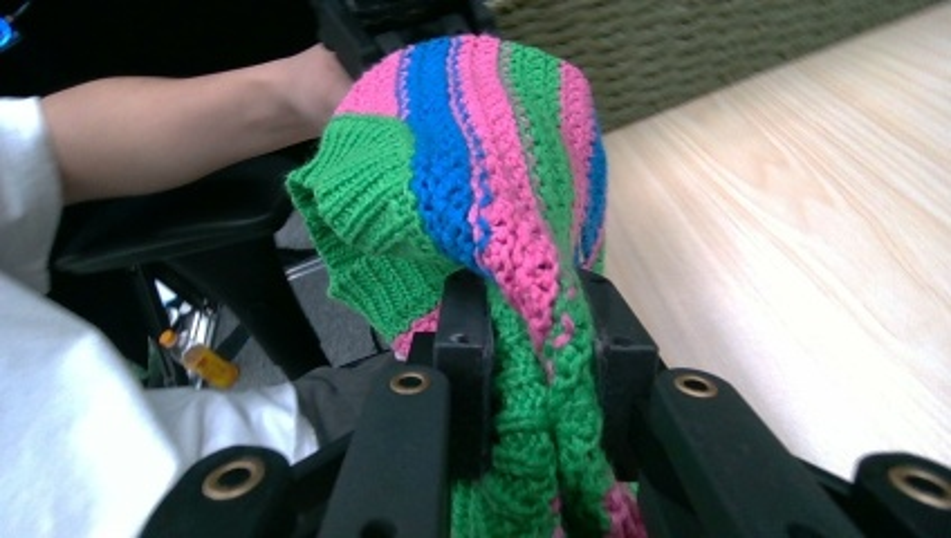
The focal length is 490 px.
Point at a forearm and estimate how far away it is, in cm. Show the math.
Location: (169, 106)
Endpoints: (193, 76), (208, 171)
Span in pixels = sqrt((208 - 193)^2 + (171 - 76)^2) = 96 px
Real span ≈ 6.8 cm
Distance = focal length * real span / span in pixels = 490 * 6.8 / 96 = 34.7 cm
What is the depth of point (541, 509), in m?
0.085
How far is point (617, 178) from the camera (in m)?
0.341
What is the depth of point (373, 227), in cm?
10.9
